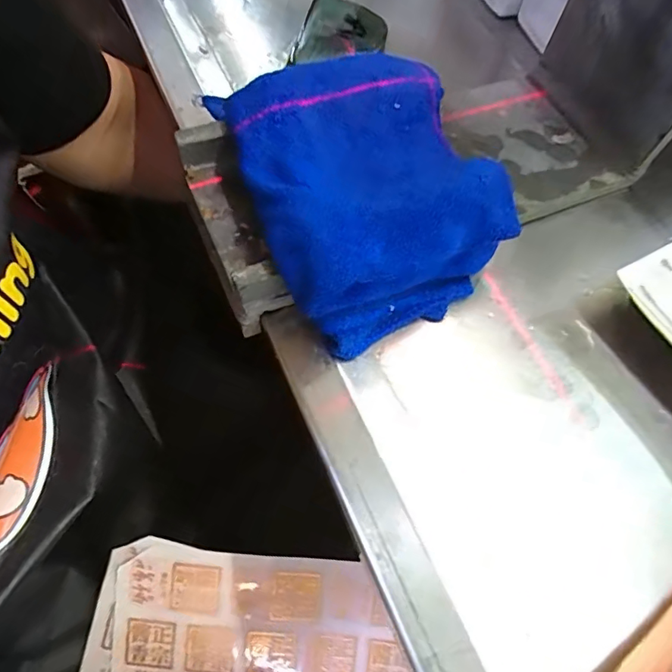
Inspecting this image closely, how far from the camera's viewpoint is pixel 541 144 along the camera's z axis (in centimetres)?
29.2

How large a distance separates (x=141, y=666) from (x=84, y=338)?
0.718 feet

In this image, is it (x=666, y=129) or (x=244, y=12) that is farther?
(x=244, y=12)

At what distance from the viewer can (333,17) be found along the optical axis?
343mm

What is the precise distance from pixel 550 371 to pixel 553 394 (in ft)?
0.037

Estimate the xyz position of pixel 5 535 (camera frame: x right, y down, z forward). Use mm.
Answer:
(-180, 109, 255)

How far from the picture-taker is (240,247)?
238mm

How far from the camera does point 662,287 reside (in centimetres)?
23.1

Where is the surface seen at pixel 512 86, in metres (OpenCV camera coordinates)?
(0.115, -0.163, 0.314)

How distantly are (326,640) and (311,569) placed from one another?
4.9 centimetres

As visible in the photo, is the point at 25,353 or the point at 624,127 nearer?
the point at 25,353

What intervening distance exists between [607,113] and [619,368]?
0.497 feet

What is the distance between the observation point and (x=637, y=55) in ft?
0.852

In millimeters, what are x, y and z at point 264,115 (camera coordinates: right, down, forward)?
(-36, -109, 238)

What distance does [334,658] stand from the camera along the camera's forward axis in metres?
0.308

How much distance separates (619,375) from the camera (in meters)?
0.239

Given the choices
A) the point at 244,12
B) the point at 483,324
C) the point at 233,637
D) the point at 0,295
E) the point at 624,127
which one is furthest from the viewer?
the point at 244,12

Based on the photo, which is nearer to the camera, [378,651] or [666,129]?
[666,129]

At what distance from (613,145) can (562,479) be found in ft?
0.641

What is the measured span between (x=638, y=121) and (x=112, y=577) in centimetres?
41.7

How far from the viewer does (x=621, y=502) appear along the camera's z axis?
0.210m

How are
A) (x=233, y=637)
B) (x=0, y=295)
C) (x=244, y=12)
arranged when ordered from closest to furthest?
(x=0, y=295) < (x=233, y=637) < (x=244, y=12)

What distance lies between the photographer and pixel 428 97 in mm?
262
